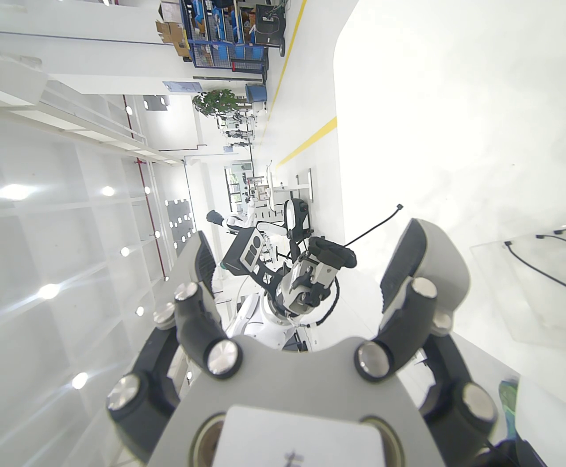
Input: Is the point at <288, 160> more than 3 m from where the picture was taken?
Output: Yep.
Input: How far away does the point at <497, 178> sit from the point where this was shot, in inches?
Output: 8.3 in.
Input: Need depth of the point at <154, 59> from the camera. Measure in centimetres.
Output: 411.0 cm.
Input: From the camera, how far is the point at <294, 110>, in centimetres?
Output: 309.8 cm.
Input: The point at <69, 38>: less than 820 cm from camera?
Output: Yep.
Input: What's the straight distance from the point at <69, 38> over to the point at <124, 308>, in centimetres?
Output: 566.9 cm.
